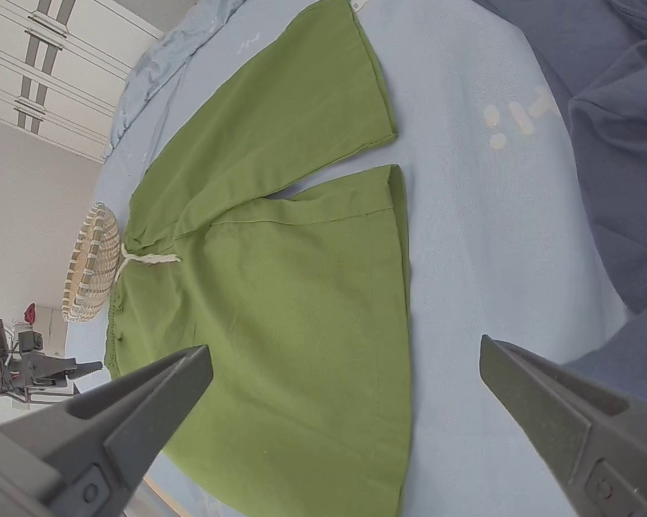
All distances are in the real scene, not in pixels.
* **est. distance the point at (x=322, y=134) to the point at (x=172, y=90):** 64.9 centimetres
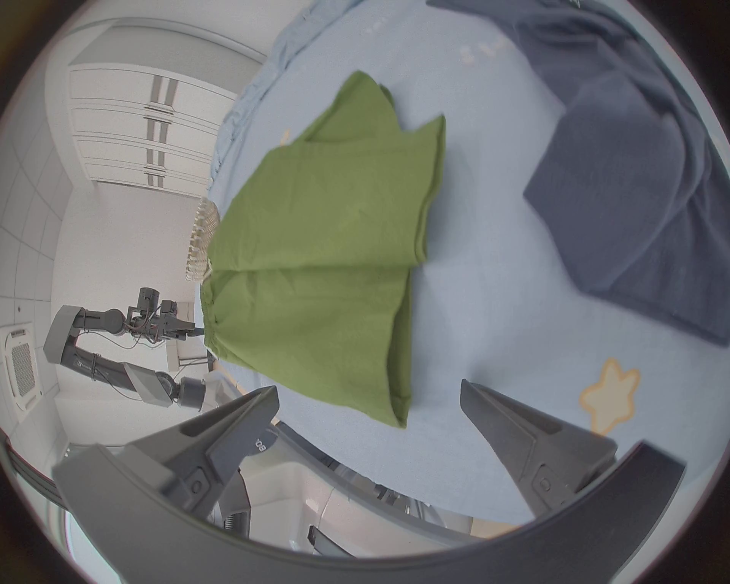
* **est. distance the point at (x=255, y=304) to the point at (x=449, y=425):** 26.6 centimetres
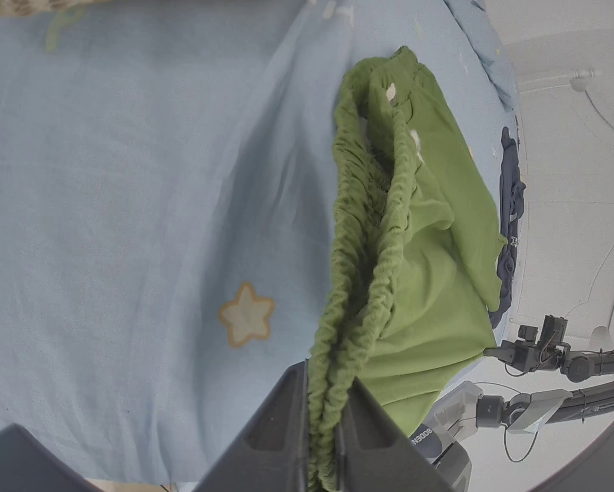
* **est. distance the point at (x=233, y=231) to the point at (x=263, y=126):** 6.4 centimetres
